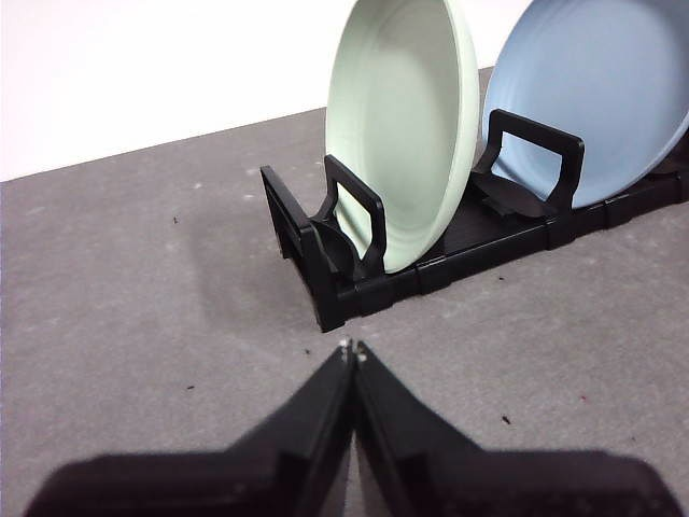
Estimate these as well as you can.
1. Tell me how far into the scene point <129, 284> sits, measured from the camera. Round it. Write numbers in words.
Forty centimetres
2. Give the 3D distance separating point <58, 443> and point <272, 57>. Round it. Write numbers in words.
Sixty centimetres
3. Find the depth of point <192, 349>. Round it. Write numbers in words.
Thirty-three centimetres
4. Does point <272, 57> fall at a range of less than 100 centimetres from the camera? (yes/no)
Yes
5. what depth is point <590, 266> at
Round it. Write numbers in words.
Thirty-five centimetres
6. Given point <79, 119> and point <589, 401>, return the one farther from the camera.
Point <79, 119>
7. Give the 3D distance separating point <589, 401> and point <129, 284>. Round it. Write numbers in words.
Thirty-four centimetres
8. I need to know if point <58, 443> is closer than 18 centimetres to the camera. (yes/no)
No
